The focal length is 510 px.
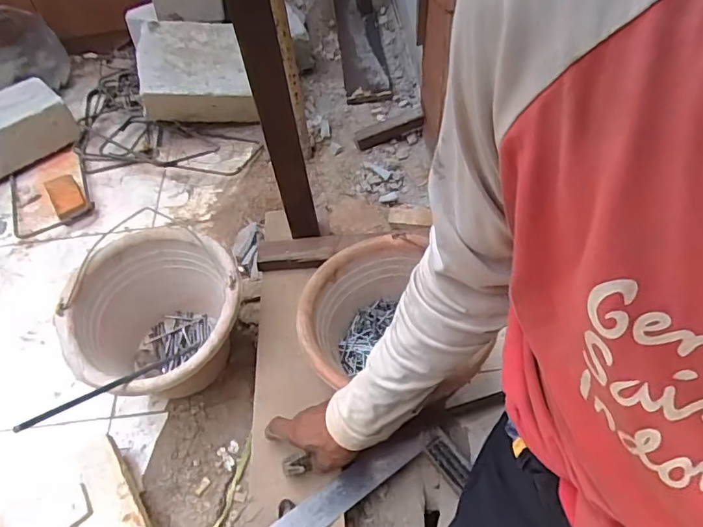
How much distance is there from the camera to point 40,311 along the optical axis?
0.91m

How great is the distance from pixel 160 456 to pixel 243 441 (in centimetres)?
12.0

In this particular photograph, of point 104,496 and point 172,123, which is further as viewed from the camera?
point 172,123

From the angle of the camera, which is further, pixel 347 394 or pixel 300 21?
pixel 300 21

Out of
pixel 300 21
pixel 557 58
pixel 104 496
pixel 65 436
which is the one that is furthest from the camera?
pixel 300 21

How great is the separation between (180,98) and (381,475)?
868 millimetres

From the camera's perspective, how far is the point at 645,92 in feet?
0.59

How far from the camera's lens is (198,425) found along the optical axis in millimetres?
765

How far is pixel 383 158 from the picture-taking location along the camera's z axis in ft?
3.70

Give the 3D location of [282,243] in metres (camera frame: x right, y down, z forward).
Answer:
(-0.111, -0.032, 0.827)

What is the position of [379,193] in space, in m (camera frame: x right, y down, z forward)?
(0.057, -0.144, 1.061)

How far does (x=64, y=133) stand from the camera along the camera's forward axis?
1155 millimetres

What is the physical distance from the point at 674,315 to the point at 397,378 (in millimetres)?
317

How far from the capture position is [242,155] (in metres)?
1.14

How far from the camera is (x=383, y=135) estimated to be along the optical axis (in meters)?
1.15

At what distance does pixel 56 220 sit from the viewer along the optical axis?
1029 mm

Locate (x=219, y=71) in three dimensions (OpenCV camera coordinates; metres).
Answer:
(-0.291, -0.426, 1.139)

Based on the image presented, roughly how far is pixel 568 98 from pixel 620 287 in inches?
3.24

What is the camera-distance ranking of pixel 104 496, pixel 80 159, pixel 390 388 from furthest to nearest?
pixel 80 159, pixel 104 496, pixel 390 388

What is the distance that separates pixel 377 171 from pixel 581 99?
3.016ft

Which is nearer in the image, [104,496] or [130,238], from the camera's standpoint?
[104,496]

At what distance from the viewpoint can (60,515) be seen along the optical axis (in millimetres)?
645

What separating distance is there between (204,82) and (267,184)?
259mm
